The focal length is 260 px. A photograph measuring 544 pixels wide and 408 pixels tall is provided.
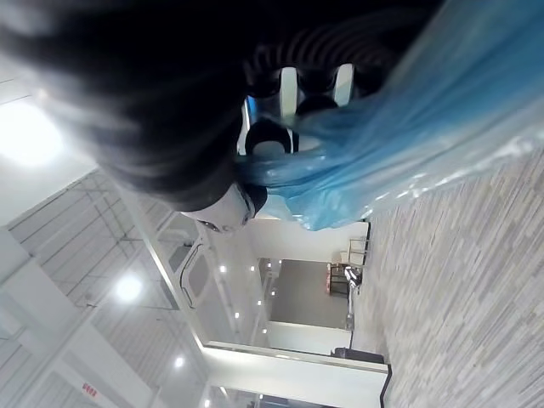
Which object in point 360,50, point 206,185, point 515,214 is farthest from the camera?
point 515,214

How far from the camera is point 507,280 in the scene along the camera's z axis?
1132mm

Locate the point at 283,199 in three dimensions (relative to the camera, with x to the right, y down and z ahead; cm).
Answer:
(0.9, -0.7, 12.3)

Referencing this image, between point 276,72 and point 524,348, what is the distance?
1.50m

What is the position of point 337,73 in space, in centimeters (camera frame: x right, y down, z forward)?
(2.1, -4.1, 7.5)

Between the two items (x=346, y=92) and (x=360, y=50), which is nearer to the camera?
(x=360, y=50)

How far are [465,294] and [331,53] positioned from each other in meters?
1.85

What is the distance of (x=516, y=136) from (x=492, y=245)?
5.166 ft

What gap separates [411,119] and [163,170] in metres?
0.07

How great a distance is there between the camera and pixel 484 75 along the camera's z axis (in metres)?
0.06

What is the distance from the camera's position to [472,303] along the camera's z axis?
1370 millimetres

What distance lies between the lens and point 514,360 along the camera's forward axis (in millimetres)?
1042

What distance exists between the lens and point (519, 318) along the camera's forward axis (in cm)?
103.9

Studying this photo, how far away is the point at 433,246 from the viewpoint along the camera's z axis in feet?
6.15

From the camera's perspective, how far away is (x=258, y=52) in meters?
0.05

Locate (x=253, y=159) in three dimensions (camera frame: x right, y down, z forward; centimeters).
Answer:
(-0.4, -2.0, 9.7)

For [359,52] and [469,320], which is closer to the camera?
[359,52]

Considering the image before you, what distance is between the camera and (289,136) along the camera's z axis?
98mm

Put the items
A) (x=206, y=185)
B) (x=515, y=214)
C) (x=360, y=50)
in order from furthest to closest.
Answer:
(x=515, y=214), (x=206, y=185), (x=360, y=50)

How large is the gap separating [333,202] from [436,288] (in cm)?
209.0

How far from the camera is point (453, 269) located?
1588mm

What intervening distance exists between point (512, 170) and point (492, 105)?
1.51 metres
